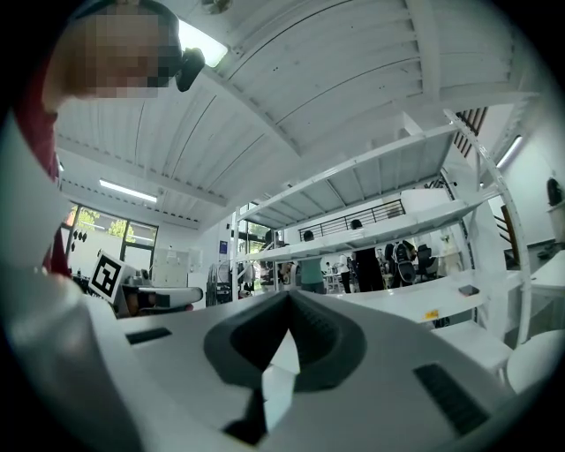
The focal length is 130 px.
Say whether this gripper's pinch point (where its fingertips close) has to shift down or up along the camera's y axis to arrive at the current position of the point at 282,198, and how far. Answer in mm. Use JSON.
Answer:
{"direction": "up", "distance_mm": 257}

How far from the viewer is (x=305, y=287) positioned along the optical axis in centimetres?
205.8

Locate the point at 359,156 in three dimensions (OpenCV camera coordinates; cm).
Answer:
(43.8, -40.5, 68.5)

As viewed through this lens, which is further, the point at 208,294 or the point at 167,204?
the point at 167,204

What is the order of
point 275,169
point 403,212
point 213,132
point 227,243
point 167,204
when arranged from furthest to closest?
point 403,212 > point 227,243 > point 167,204 > point 275,169 > point 213,132

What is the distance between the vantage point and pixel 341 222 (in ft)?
21.240

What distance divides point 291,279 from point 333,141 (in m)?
2.462

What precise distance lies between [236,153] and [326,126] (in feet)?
4.289

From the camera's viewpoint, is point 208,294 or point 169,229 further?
point 169,229

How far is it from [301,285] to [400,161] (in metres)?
2.131

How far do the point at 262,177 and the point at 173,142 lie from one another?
1479mm

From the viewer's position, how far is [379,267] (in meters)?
1.666

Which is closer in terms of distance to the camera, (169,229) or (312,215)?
(312,215)

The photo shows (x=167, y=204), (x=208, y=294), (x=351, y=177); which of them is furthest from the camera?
(x=167, y=204)

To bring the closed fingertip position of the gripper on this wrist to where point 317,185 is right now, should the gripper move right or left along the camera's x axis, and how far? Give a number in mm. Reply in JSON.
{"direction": "right", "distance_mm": 236}

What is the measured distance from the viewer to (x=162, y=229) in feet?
9.893

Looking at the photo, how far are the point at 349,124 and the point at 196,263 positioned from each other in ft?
15.175

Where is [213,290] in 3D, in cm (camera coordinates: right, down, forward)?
(-97.0, 88.4, 152.1)

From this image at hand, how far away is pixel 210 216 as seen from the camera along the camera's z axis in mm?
3370

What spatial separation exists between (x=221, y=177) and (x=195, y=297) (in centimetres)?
245.9

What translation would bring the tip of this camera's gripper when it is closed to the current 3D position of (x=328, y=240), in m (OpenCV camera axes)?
(0.237, 0.035, 0.591)

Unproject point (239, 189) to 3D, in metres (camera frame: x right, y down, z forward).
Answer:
(-0.954, -0.715, 2.581)

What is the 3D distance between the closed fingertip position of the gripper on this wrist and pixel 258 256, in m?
0.967

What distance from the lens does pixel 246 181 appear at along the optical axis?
2.387 metres

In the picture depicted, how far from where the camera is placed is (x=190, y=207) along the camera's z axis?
308.5 centimetres

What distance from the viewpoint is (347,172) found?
2.620ft

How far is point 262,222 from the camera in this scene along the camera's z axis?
1.533 m
